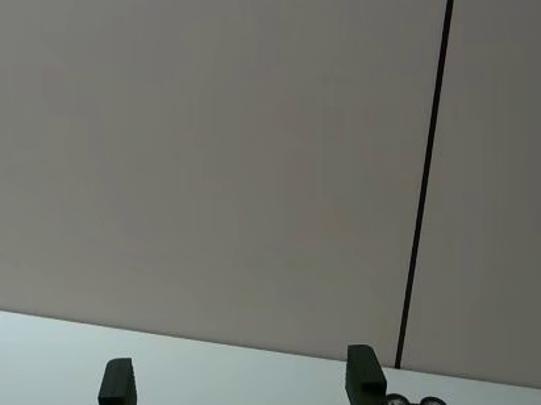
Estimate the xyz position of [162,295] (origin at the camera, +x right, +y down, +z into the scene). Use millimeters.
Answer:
(-95, 82, 448)

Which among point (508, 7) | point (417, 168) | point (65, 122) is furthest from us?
point (65, 122)

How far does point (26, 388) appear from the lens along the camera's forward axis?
38.6 cm

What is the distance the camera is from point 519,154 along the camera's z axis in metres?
0.361

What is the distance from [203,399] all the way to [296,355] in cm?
9.2

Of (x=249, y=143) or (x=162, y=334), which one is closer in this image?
(x=249, y=143)

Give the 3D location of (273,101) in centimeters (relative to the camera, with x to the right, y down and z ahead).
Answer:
(0.1, -7.3, 37.8)

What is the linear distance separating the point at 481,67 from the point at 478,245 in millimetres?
125

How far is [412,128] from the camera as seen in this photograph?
0.367 m

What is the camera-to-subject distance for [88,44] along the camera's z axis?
1.266ft

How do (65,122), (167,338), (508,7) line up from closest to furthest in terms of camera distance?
(508,7) < (65,122) < (167,338)

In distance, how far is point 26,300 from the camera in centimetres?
47.7

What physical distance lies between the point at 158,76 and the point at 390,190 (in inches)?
7.50

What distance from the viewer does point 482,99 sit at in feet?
1.160

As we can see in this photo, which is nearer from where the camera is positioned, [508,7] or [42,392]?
[508,7]

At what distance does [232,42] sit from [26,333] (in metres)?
0.315

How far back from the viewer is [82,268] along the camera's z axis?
17.90 inches

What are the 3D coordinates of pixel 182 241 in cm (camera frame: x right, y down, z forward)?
(-7.4, 3.3, 42.8)

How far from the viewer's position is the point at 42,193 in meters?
0.437

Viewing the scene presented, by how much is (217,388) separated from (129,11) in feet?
0.958

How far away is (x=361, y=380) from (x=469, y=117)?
0.851 ft

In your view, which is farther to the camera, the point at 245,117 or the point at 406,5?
the point at 245,117

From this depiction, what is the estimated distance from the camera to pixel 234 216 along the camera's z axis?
16.24 inches
